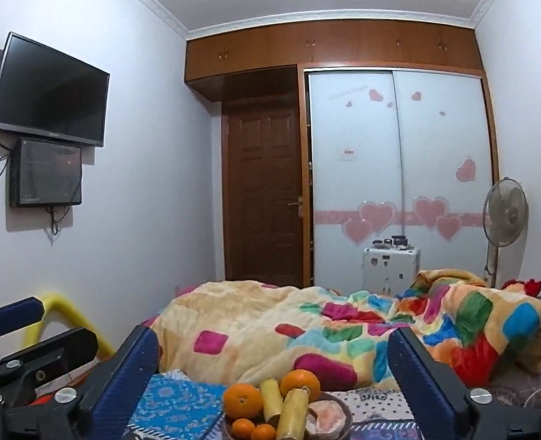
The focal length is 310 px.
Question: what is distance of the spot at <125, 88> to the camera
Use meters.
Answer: 1.744 m

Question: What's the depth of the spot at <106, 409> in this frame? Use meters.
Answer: 0.074 m

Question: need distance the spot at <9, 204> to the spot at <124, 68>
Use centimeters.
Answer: 117.8 cm

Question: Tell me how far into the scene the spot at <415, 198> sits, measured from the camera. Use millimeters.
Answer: 2122 mm

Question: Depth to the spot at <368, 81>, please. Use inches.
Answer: 86.4 in

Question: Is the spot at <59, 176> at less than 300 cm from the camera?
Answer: Yes

